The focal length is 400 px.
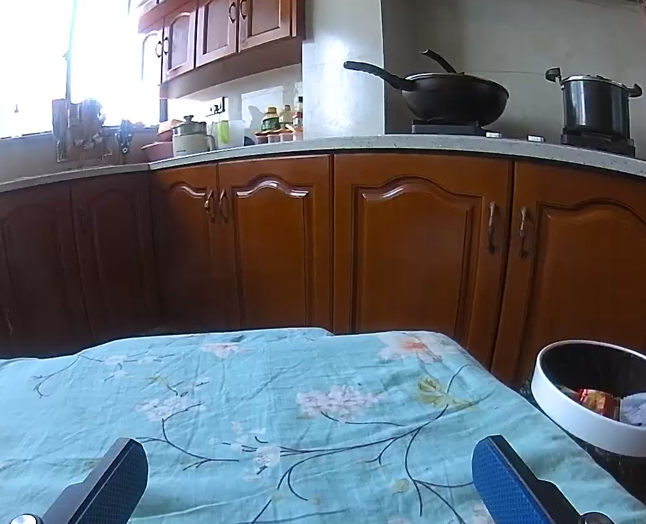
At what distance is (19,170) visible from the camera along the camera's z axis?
1.352 meters

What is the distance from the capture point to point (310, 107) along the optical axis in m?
1.339

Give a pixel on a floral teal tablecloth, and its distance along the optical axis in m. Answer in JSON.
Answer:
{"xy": [272, 465], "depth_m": 0.255}

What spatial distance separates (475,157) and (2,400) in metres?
0.899

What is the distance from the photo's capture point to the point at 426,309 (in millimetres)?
913

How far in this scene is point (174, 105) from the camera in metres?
2.146

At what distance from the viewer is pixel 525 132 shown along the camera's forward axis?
3.789 feet

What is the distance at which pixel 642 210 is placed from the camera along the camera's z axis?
23.31 inches

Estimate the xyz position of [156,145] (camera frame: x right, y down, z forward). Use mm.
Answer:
(-795, -593, 1759)

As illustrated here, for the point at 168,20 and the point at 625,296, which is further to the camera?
the point at 168,20

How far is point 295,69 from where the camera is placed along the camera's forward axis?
163.4 cm

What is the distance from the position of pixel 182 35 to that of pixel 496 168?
1.623 m

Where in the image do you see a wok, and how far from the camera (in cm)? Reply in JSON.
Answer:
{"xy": [452, 96], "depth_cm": 94.2}

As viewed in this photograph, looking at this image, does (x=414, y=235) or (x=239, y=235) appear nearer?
(x=414, y=235)

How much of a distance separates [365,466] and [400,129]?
1.162m

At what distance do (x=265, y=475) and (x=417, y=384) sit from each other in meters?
0.185

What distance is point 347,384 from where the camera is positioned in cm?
37.5

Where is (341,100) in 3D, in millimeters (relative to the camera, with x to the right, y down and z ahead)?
(65, -550, 1265)

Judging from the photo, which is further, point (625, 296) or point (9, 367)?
point (625, 296)
